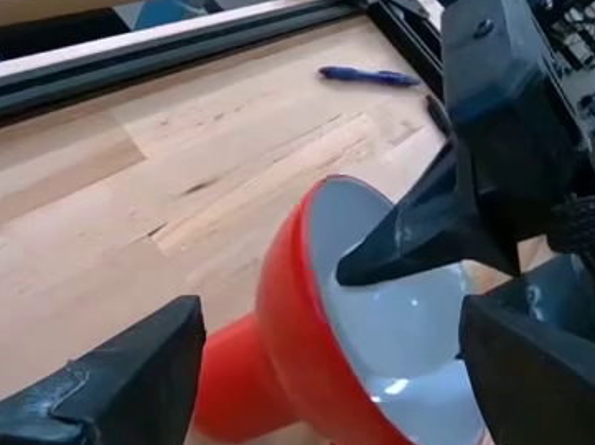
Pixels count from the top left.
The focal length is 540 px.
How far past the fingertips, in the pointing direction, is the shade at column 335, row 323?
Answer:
Close to 68 millimetres.
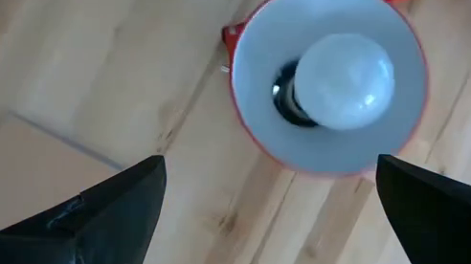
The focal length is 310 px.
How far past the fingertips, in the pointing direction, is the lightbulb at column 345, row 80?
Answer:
Close to 80 millimetres.
